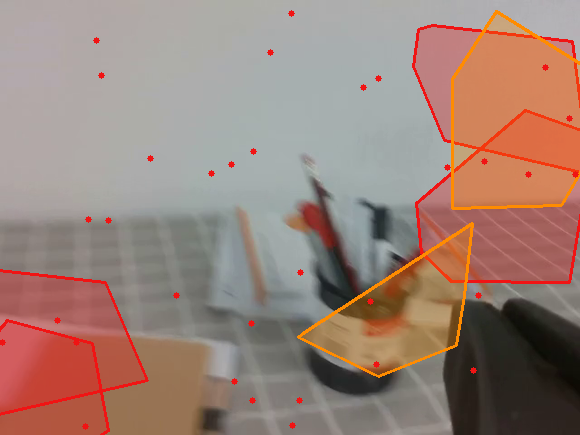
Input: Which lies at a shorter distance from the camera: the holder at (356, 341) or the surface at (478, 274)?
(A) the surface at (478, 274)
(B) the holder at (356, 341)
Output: B
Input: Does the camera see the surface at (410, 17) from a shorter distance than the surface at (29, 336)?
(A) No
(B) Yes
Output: A
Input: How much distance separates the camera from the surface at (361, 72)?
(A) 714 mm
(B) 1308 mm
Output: A
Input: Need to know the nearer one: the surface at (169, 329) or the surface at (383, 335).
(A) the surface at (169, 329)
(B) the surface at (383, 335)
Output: B
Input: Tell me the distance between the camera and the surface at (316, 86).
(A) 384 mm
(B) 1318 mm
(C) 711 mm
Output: C
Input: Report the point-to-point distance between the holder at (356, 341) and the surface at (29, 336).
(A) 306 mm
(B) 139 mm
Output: A
